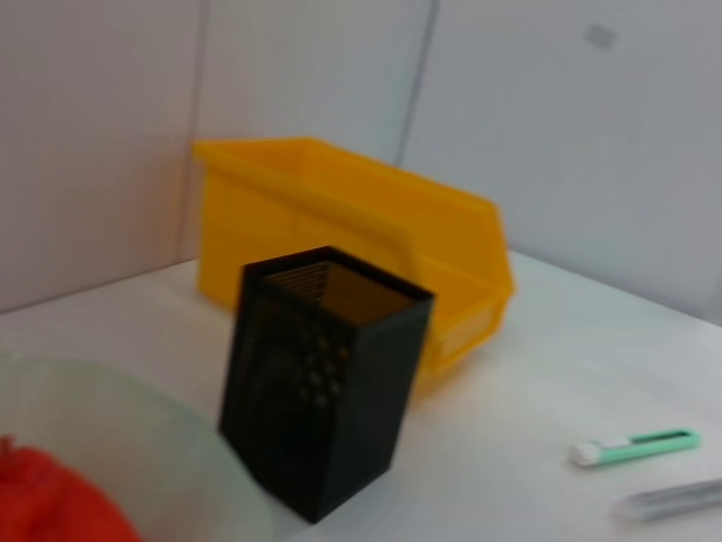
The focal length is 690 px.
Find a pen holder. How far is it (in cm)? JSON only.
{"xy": [320, 383], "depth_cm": 31.0}
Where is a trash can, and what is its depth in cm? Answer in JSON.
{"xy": [339, 226], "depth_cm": 43.9}
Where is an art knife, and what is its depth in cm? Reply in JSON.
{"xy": [632, 446], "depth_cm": 44.9}
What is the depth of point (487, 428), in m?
0.45
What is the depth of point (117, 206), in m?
0.50
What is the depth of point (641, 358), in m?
0.62
